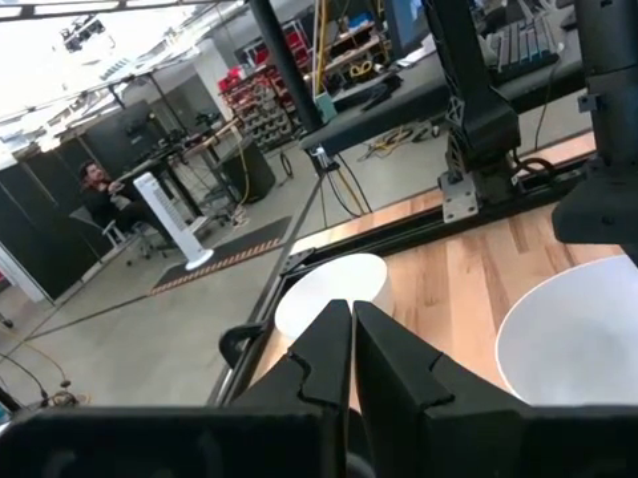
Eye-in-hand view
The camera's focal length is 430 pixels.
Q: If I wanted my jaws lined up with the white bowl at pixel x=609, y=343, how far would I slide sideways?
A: 0.223 meters right
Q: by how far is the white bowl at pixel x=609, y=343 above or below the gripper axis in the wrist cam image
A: 0.132 meters down
